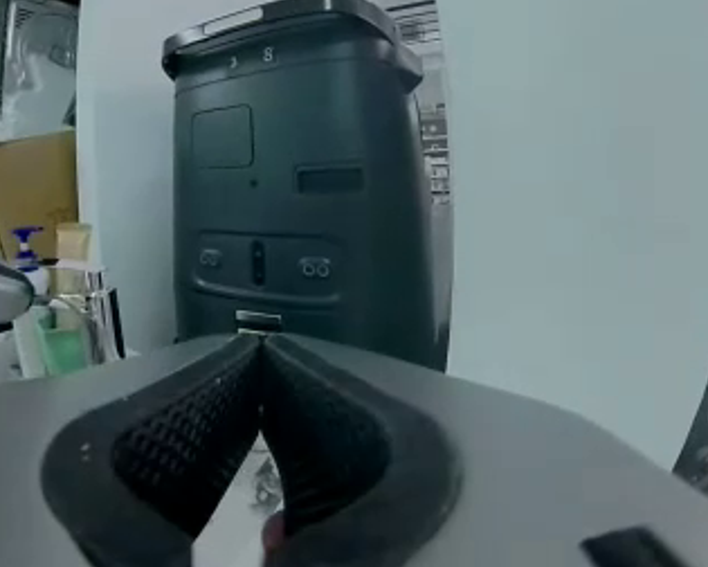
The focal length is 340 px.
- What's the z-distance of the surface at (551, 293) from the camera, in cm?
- About 23.8 centimeters
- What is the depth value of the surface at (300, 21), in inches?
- About 18.0 inches
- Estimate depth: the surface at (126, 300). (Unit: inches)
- About 31.3 inches
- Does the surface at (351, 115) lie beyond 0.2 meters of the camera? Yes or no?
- Yes
